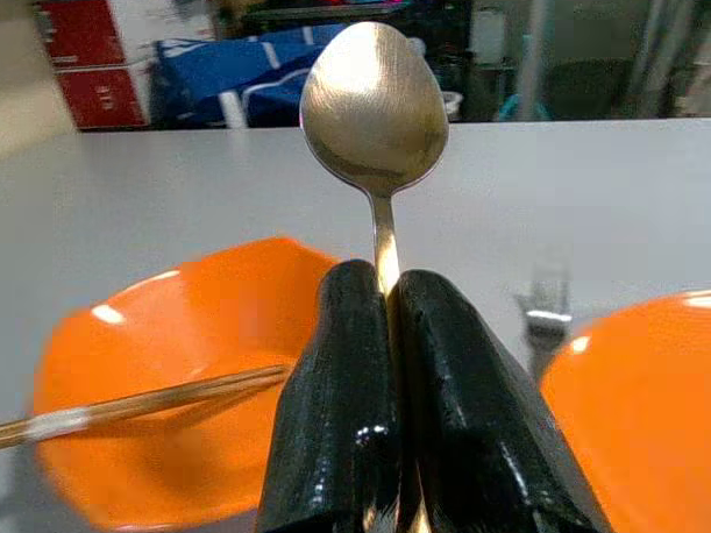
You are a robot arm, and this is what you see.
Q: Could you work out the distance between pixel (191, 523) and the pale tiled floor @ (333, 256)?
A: I can't tell, because I don't see any pale tiled floor.
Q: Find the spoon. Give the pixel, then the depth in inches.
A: (374, 112), 5.1 inches
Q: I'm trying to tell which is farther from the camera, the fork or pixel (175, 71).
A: pixel (175, 71)
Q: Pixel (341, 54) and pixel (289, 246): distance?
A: about 7.6 inches
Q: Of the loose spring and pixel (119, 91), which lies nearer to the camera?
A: I don't see a loose spring.
